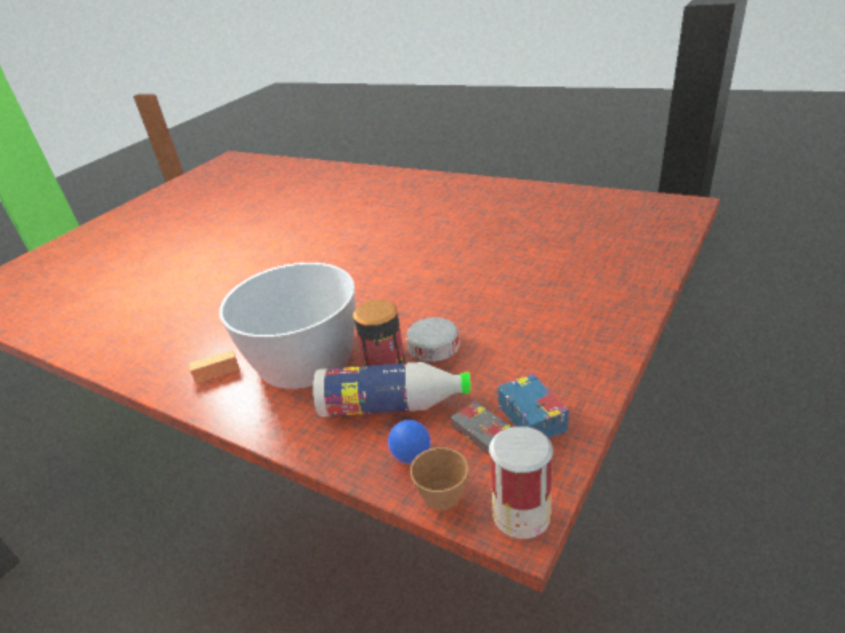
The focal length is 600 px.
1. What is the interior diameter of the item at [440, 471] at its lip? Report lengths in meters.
0.066
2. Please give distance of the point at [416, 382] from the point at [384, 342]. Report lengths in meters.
0.087
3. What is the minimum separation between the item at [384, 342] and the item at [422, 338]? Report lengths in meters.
0.020
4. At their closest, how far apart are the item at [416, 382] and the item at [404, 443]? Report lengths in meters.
0.041
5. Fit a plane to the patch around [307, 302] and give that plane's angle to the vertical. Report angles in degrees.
14
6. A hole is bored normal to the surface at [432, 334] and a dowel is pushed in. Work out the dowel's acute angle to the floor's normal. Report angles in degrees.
0
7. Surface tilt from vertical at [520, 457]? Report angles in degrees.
89
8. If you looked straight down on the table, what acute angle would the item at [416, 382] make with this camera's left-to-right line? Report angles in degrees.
1
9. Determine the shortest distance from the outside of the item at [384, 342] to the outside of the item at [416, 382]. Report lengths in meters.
0.011
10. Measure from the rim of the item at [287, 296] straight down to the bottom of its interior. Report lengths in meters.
0.120
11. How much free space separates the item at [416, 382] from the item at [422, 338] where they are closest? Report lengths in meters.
0.060
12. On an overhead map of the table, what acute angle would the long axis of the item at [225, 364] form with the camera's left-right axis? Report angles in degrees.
22
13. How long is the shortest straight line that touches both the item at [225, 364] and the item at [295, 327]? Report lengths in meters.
0.021
